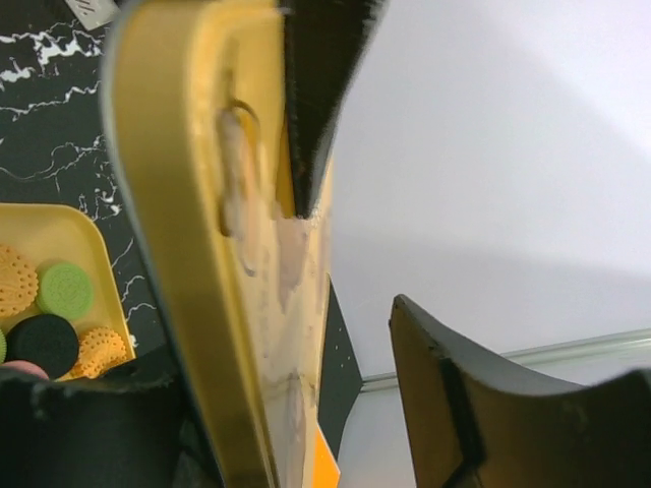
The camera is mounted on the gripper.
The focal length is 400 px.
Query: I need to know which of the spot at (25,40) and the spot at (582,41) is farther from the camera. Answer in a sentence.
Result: Of the spot at (25,40) and the spot at (582,41), the one with the larger depth is the spot at (582,41).
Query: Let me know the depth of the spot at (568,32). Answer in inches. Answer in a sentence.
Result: The depth of the spot at (568,32) is 22.0 in.
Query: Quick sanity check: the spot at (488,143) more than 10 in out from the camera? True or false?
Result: True
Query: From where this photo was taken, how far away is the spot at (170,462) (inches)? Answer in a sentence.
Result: Along the camera's viewing axis, the spot at (170,462) is 2.6 in out.
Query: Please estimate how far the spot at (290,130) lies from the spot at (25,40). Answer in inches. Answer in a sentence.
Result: The estimated distance from the spot at (25,40) to the spot at (290,130) is 13.8 in.
